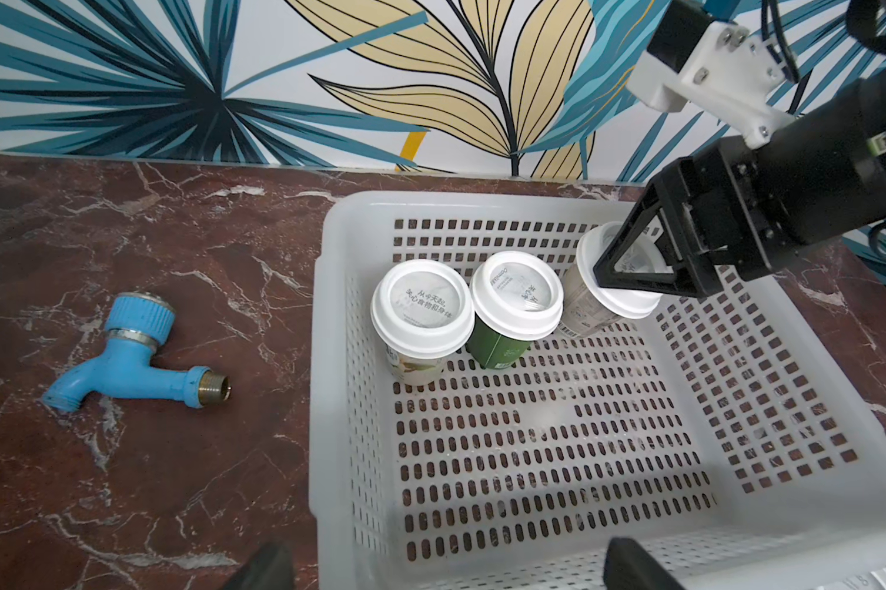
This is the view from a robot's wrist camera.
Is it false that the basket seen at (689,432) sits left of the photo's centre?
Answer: yes
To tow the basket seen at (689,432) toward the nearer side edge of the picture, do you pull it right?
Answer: yes
